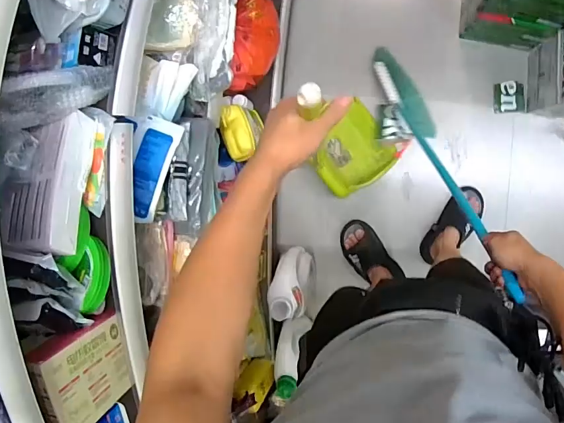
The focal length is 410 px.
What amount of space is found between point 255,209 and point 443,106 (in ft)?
3.395

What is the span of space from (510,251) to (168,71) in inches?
25.56

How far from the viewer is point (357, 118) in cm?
127.2

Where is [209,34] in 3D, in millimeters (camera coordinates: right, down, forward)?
(-164, -352, 770)

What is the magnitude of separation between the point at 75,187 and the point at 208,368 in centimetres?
35.2

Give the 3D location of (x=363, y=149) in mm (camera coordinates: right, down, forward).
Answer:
(250, -196, 1267)

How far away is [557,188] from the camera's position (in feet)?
3.904

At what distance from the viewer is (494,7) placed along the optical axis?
34.23 inches

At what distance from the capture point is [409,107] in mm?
1217

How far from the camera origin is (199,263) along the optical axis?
367mm

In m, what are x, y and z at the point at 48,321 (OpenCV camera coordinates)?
(-0.329, 0.133, 0.480)

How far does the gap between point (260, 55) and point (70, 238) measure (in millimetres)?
722

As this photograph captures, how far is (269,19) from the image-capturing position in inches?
41.02

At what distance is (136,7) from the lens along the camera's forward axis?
21.56 inches

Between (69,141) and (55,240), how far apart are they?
0.135 meters

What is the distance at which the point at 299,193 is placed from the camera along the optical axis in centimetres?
132.4

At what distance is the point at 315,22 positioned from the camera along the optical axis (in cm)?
125.4
